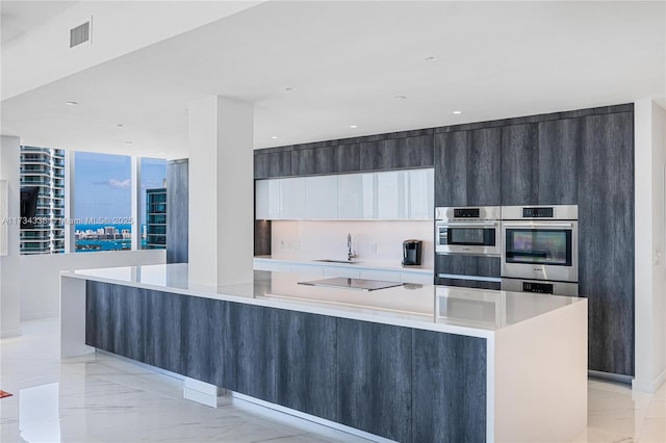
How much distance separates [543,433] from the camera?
2838 mm

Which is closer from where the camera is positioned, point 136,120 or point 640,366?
point 640,366

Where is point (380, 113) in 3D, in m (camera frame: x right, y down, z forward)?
(0.42, -0.96, 4.86)

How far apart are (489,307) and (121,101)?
3220 millimetres

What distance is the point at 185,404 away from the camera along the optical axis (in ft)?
13.1

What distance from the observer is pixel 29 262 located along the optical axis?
7352 millimetres

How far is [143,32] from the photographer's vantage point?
9.89ft

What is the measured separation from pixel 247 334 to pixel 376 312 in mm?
1075

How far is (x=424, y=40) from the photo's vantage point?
2.80m

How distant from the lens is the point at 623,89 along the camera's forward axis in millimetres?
3936

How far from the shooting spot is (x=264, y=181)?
756 cm

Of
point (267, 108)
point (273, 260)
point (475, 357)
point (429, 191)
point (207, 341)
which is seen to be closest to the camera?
point (475, 357)

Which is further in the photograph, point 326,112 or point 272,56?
point 326,112

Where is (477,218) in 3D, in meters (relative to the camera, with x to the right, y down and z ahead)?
(1.40, -0.03, 5.26)

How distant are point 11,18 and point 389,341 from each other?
3.39 m

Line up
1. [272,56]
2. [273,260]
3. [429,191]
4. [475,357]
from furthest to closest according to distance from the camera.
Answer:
[273,260] → [429,191] → [272,56] → [475,357]

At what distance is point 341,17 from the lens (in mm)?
2510

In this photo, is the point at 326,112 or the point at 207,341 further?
the point at 326,112

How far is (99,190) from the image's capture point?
27.2 feet

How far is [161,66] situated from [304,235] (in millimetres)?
4493

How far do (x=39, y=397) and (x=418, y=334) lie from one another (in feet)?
9.95

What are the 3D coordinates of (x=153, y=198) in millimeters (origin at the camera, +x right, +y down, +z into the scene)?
(-2940, -384, 8891)

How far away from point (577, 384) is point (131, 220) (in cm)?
727
